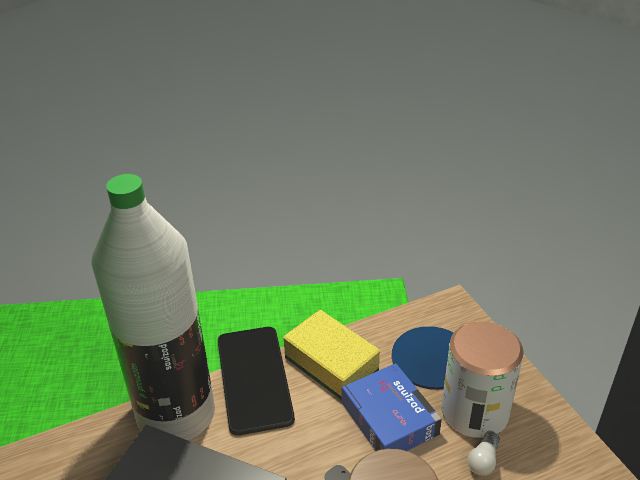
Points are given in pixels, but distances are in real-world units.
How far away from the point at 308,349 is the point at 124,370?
0.21 m

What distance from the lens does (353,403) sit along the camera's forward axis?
80.3 centimetres

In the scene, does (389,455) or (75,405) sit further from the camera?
(75,405)

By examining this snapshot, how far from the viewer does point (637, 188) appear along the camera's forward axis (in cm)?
251.8

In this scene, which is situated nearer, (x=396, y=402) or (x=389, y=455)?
(x=389, y=455)

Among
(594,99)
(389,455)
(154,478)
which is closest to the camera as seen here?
(389,455)

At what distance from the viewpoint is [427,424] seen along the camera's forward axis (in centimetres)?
77.9

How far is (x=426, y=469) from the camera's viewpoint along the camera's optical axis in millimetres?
610

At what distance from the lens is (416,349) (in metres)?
0.90

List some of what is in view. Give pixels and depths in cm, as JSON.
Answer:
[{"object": "coaster", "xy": [423, 355], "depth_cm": 88.7}, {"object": "sponge", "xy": [330, 352], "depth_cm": 84.9}]

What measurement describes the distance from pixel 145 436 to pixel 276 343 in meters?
0.20

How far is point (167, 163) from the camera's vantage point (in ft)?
8.85

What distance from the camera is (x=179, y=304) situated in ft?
2.27

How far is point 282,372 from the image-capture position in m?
0.87

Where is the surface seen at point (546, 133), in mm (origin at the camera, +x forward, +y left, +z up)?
(2804, -855, 402)

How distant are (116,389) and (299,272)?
137.2 centimetres

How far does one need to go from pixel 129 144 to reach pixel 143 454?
2200mm

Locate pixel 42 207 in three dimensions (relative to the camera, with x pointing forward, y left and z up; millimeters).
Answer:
(2502, 935, 109)
